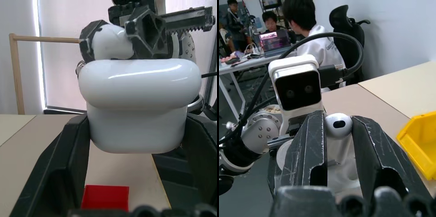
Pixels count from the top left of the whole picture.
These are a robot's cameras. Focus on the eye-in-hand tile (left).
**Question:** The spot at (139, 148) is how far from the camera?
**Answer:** about 9.0 cm

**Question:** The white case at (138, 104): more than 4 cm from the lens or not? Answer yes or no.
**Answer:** yes

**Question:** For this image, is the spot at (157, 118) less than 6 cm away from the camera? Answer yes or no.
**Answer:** no

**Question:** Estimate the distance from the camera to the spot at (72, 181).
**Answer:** about 6.5 cm

